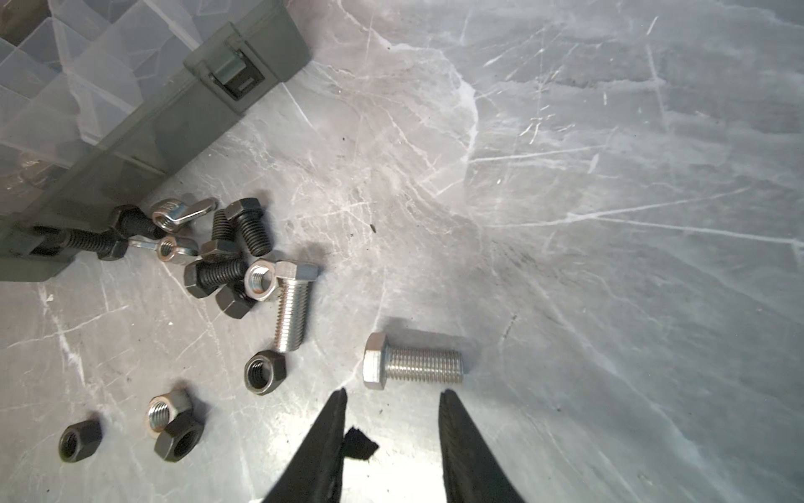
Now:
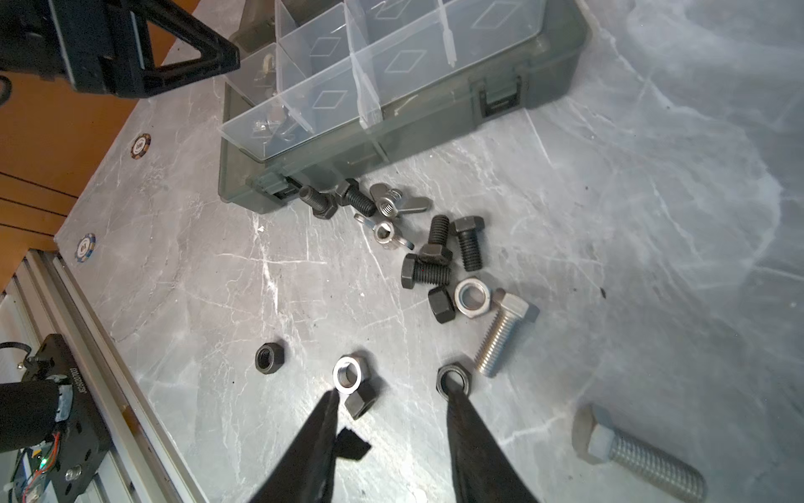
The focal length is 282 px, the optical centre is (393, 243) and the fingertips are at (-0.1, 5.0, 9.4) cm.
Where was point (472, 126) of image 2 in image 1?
[234, 113]
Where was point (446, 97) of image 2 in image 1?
[168, 87]
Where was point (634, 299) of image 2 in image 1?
[396, 224]
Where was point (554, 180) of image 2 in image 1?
[317, 140]
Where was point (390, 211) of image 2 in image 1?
[169, 224]
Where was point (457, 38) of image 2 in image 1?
[189, 28]
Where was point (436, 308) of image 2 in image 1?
[224, 306]
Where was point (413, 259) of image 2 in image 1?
[196, 265]
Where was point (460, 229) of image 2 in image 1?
[232, 216]
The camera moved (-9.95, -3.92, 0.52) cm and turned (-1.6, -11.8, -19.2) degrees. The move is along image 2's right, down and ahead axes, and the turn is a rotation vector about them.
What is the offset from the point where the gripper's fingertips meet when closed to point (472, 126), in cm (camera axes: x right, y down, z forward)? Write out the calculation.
In image 1: (234, 113)
Lens distortion: small
With the camera's turn undone = (234, 113) rotated by (1.6, 11.8, 19.2) degrees = (349, 80)
Shift in x = 349 - 472 = -123 px
Pixels from centre = 349 - 393 = -44 px
Depth = (focal length * move right - pixels from centre * move ahead) / shift = (282 * (-9.95) - (-44) * 0.52) / (-123) = (-2805.9 - (-22.88)) / (-123) = -2783.02 / (-123) = 22.6 cm
Right of the camera ~ 6.4 cm
Down from the camera ~ -8.8 cm
From the fingertips = (right, down, depth) - fingertips = (6.4, -8.8, 22.6) - (-0.1, 5.0, 9.4) = (6.5, -13.8, 13.2) cm
Is that point where the fingertips would close? no
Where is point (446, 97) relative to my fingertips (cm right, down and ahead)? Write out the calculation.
In image 1: (168, 87)
Lens distortion: small
With the camera's turn undone = (168, 87) rotated by (1.6, 11.8, 19.2) degrees = (303, 44)
Shift in x = 303 - 446 = -143 px
Pixels from centre = 303 - 393 = -90 px
Depth = (focal length * move right - pixels from centre * move ahead) / shift = (282 * (-9.95) - (-90) * 0.52) / (-143) = (-2805.9 - (-46.8)) / (-143) = -2759.1 / (-143) = 19.3 cm
Right of the camera ~ 3.6 cm
Down from the camera ~ -9.4 cm
From the fingertips = (right, down, depth) - fingertips = (3.6, -9.4, 19.3) - (-0.1, 5.0, 9.4) = (3.7, -14.4, 9.9) cm
Is that point where the fingertips would close? no
